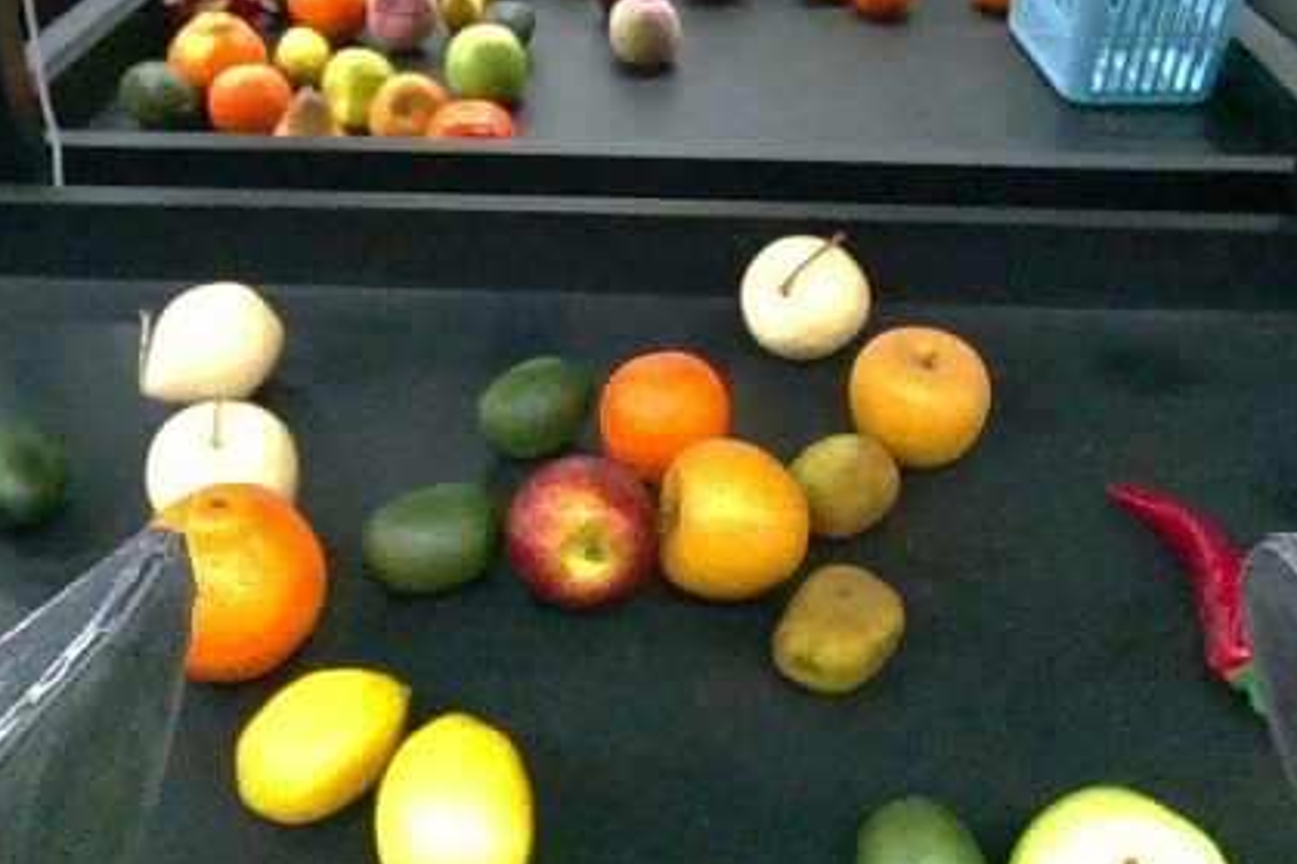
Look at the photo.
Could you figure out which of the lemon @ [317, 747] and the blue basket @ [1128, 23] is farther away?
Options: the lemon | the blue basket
the blue basket
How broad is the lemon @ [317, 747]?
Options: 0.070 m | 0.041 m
0.070 m
